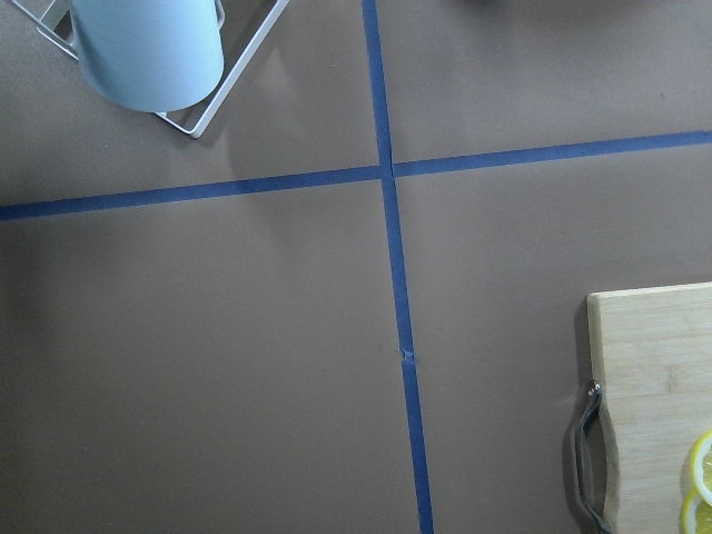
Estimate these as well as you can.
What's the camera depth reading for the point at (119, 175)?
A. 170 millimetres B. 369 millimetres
B
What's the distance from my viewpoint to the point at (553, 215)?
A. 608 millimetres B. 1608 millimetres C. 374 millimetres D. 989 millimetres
C
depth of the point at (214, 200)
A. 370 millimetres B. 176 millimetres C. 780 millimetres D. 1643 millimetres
A
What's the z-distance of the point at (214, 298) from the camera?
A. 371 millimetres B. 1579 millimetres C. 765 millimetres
A
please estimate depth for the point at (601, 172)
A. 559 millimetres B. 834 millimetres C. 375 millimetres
C
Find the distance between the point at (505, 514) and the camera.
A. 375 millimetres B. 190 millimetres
A
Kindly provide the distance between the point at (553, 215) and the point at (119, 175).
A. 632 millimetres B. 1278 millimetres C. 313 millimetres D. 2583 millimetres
C
